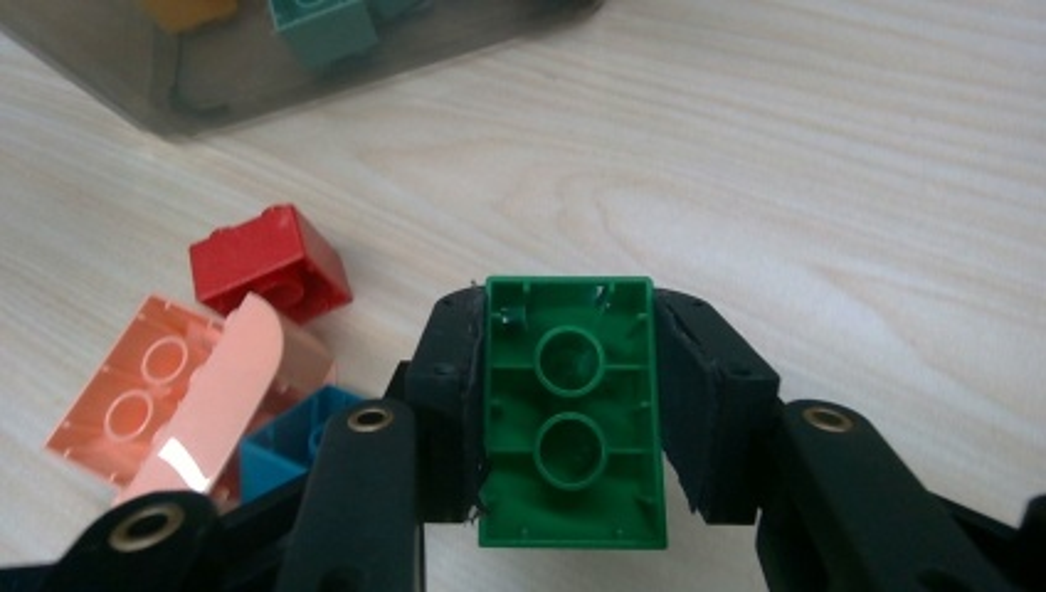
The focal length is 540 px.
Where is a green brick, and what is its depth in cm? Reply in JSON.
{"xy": [571, 494], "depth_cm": 8.6}
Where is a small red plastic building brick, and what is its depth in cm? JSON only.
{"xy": [267, 257], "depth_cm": 14.4}
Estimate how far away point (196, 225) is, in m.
0.191
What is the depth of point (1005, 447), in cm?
13.2
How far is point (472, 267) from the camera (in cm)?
17.0
